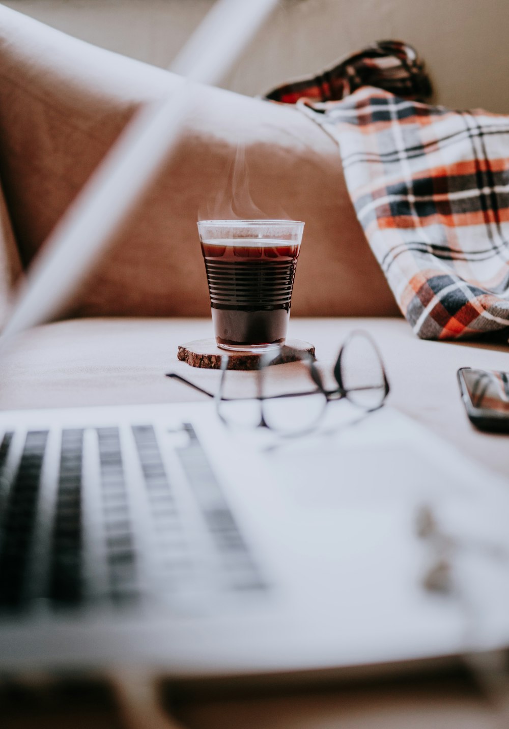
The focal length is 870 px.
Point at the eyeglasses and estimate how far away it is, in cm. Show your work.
Position in the image: (303, 387)
Edges: (217, 406), (384, 370)
Size in pixels = √((384 - 217)² + (406 - 370)²) = 171 px
Actual size ≈ 11.7 cm
Distance = focal length · actual size / size in pixels = 870 · 11.7 / 171 = 59.5 cm
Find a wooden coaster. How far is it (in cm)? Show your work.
Position in the image: (235, 358)
Edges: (177, 356), (313, 353)
Size in pixels = √((313 - 177)² + (356 - 353)²) = 136 px
Actual size ≈ 10.4 cm
Distance = focal length · actual size / size in pixels = 870 · 10.4 / 136 = 66.5 cm
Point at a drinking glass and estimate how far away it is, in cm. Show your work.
Position in the image: (250, 280)
Edges: (250, 220), (250, 351)
Size in pixels = 351 - 220 = 131 px
Actual size ≈ 10.0 cm
Distance = focal length · actual size / size in pixels = 870 · 10.0 / 131 = 66.4 cm
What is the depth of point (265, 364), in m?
0.661
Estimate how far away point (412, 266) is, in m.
0.837
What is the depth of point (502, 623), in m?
0.362
